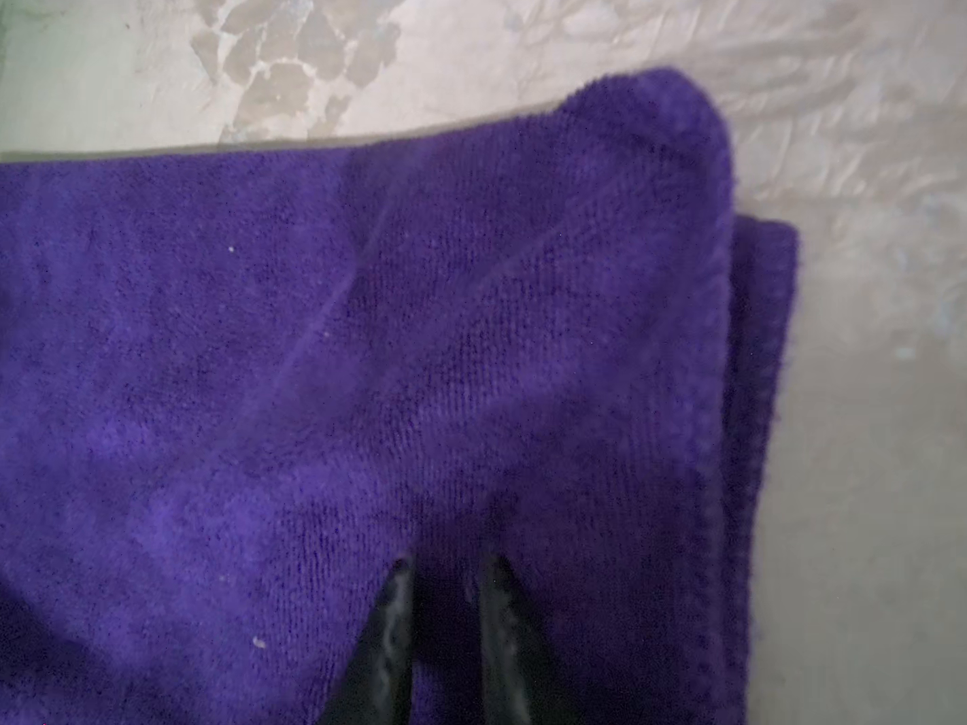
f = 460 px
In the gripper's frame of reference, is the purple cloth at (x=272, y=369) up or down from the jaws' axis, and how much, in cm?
up 2.5 cm
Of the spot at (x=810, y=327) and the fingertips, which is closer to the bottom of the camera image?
the fingertips
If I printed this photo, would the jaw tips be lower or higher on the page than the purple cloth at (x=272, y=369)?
lower
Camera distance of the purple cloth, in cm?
approx. 11.9 cm
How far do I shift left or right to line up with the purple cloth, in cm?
left 4.4 cm
